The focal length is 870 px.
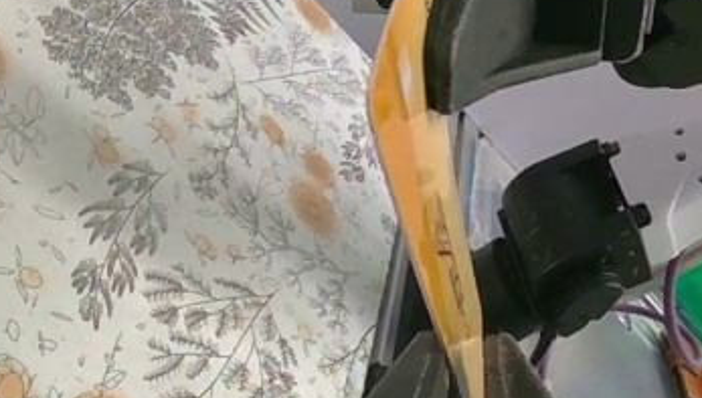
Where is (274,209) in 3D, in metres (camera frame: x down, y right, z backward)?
(0.006, -0.041, -0.501)

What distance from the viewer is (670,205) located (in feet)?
1.48

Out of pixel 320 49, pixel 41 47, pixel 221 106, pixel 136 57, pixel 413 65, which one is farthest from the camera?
pixel 320 49

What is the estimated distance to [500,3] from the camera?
0.587 feet

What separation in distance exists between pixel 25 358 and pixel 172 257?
0.10 m

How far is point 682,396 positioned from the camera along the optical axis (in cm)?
84.3

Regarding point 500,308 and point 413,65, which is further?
point 500,308

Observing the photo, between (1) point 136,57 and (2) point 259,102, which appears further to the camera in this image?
(2) point 259,102

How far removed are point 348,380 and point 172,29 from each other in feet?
0.75

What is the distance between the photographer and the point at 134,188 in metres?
0.42

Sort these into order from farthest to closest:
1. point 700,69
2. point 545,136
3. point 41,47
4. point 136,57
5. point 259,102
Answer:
point 545,136 > point 259,102 > point 136,57 > point 41,47 > point 700,69

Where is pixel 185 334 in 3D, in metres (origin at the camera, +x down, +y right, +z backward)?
(0.060, -0.071, -0.393)

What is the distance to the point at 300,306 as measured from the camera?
0.47 m

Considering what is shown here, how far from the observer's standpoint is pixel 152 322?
384mm

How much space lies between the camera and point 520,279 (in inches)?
19.57

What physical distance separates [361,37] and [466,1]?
0.63 metres

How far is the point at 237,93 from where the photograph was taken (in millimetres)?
541

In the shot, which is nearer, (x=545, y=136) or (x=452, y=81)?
(x=452, y=81)

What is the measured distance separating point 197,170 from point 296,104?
137mm

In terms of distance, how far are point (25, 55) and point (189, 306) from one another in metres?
0.14

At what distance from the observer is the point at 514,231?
0.50 metres

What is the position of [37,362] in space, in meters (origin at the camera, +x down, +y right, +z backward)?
(0.060, -0.112, -0.331)

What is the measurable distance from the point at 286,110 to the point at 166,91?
10.5cm
